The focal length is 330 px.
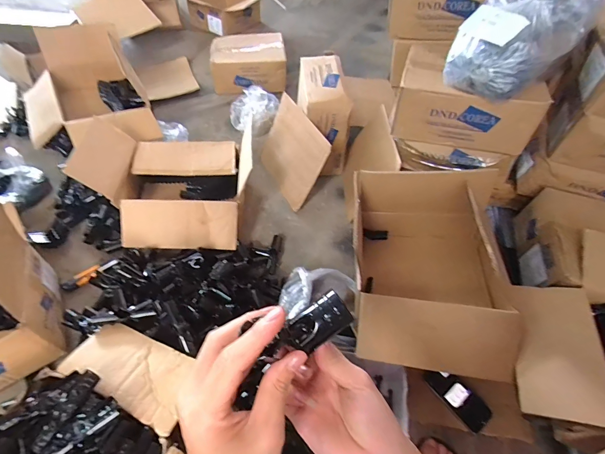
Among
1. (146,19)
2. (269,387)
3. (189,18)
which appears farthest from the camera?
(189,18)

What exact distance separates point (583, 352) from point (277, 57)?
139.6cm

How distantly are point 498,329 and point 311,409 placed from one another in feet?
1.687

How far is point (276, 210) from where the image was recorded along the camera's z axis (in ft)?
3.573

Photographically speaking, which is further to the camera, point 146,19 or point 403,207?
point 146,19

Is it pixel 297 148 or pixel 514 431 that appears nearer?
pixel 514 431

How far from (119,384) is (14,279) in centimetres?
32.1

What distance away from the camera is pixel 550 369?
622 mm

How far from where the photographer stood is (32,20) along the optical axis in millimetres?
1405

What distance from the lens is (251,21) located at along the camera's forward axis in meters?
2.027

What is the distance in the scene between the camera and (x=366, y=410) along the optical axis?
283mm

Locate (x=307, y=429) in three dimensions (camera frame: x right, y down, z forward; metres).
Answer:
(0.003, 0.188, 0.301)

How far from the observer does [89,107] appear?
3.960ft

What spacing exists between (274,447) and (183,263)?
61.1 cm

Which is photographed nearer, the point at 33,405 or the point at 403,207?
the point at 33,405

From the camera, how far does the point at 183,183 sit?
104.4cm

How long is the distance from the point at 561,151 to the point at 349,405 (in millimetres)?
885

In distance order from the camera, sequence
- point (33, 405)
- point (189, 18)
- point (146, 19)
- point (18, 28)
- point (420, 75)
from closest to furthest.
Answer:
point (33, 405)
point (420, 75)
point (18, 28)
point (146, 19)
point (189, 18)

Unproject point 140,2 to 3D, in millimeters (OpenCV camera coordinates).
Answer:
(-850, -1172, 1677)

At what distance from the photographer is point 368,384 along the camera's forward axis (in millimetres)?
292

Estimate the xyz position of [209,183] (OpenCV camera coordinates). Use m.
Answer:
(-0.304, -0.142, 1.047)

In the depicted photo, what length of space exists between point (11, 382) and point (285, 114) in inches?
40.01

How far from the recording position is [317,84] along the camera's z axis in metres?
1.068
